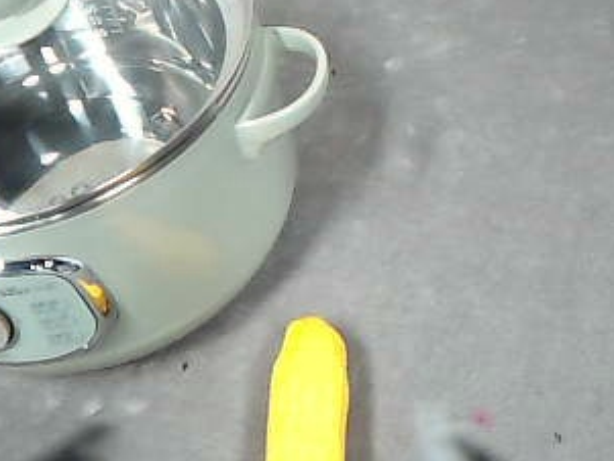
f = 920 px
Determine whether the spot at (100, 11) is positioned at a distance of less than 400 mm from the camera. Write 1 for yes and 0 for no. 0
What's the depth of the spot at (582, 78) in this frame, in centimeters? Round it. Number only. 58
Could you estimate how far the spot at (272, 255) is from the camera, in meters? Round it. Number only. 0.53
